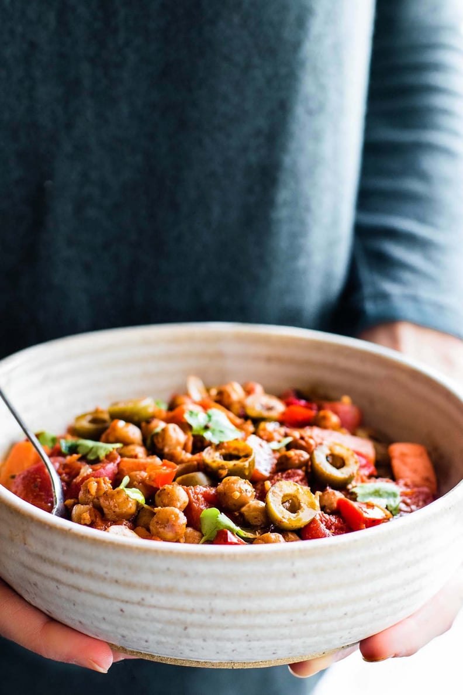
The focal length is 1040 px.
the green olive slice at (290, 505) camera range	34.6 cm
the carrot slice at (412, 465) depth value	39.7 cm
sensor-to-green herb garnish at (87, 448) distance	38.7 cm
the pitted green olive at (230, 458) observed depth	37.3 cm
